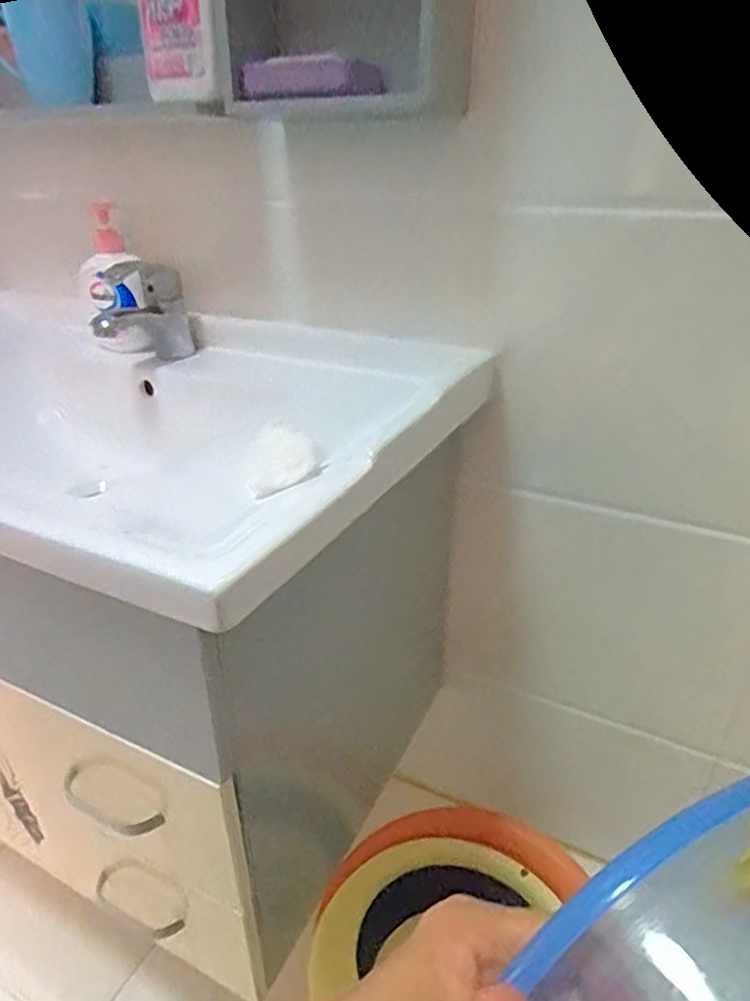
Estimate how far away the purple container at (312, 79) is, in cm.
62.9
